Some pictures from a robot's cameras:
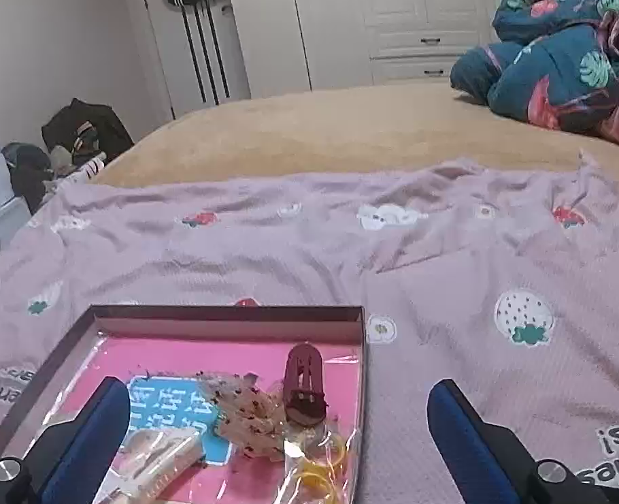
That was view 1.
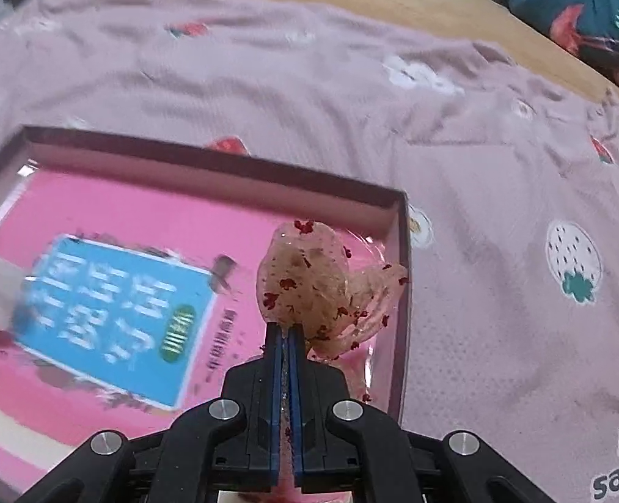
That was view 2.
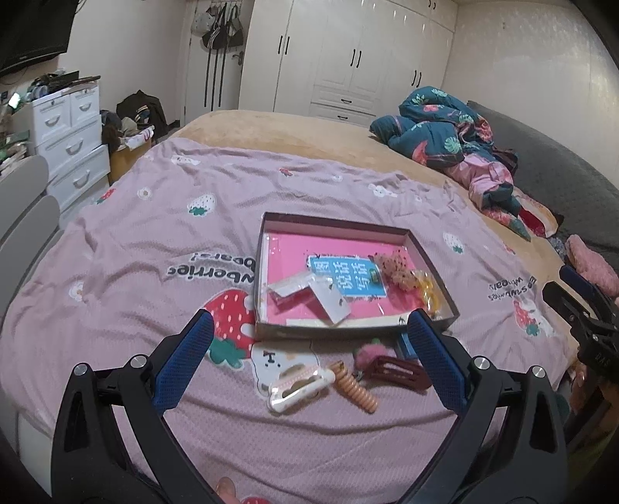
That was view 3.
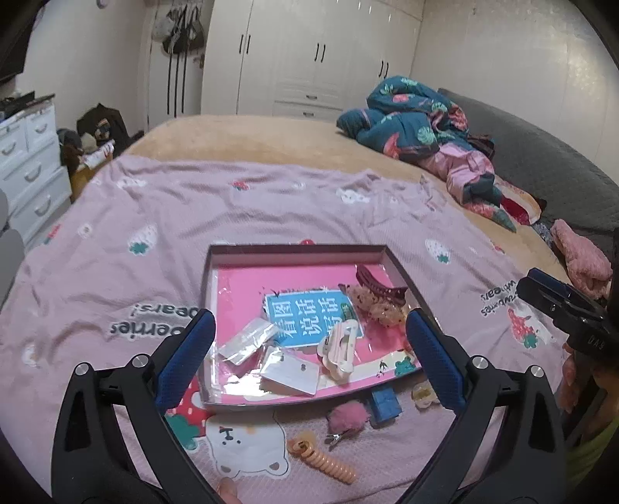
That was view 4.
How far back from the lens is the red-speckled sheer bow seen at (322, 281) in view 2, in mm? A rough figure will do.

Approx. 134 millimetres.

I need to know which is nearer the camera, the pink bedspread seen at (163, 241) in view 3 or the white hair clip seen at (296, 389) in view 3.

The white hair clip.

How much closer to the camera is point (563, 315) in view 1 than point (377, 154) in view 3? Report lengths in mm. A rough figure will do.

736 millimetres.

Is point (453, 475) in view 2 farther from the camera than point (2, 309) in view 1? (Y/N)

N.

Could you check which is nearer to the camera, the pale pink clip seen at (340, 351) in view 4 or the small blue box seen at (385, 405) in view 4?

The small blue box.

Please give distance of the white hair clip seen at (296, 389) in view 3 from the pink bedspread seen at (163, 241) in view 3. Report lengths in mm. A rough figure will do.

Approx. 307 millimetres.

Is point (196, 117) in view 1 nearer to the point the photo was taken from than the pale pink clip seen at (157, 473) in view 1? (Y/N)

N.

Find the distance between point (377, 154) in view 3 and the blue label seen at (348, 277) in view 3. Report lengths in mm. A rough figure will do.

Approx. 914 millimetres.

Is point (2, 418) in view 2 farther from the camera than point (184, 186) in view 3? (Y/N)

N.

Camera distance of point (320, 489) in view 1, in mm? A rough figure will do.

Approx. 239 millimetres.

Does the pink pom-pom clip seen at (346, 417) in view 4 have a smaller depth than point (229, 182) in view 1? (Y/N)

Y.

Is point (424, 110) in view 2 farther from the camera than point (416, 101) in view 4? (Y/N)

N.

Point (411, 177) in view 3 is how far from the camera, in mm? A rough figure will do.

Approx. 903 millimetres.

